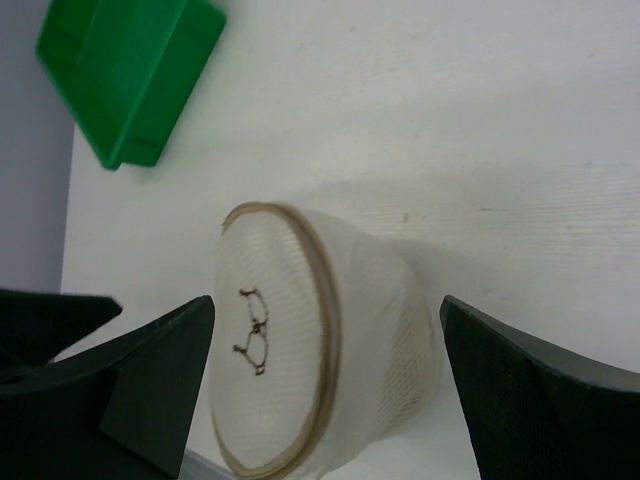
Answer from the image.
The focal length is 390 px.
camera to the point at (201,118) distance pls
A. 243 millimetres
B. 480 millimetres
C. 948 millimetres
B
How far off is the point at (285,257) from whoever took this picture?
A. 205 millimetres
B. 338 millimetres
A
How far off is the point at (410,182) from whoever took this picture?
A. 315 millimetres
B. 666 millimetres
A
